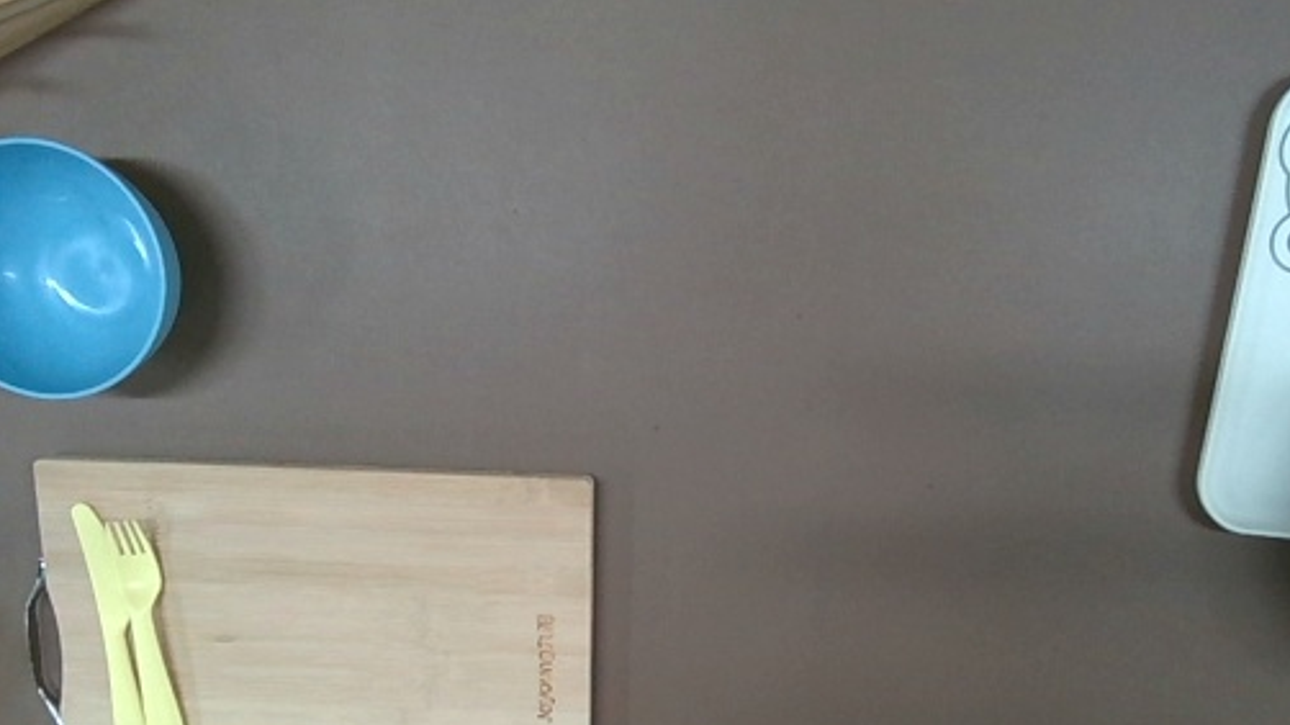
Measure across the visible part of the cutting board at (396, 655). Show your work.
Physical size ≈ 32.5 cm
Edge pixels: (61, 643), (590, 662)
Size in pixels = √((590 - 61)² + (662 - 643)²) = 529 px
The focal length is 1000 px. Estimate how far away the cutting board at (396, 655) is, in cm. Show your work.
Distance = focal length × physical size / size in pixels = 1000 × 32.5 / 529 = 61.4 cm
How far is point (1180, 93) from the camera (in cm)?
55.3
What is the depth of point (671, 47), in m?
0.547
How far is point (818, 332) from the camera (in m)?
0.580
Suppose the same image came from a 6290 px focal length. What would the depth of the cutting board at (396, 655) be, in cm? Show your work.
Distance = focal length × physical size / size in pixels = 6290 × 32.5 / 529 = 386.4 cm
